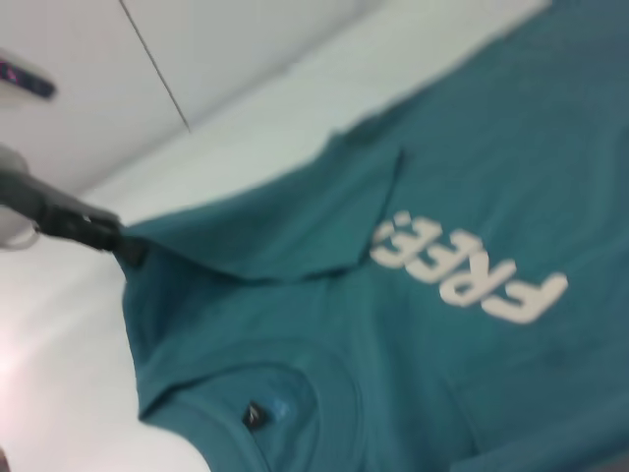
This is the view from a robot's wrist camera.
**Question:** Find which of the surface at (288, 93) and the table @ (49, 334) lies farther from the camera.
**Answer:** the surface at (288, 93)

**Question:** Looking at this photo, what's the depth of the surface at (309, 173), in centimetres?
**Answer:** 61.2 cm

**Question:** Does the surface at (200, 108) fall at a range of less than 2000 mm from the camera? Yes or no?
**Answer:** yes

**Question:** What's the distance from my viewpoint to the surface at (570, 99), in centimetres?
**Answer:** 55.7 cm

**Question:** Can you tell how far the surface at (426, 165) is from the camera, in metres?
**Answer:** 0.561 m

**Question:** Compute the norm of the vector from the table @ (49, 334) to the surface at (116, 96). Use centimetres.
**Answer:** 42.6 cm

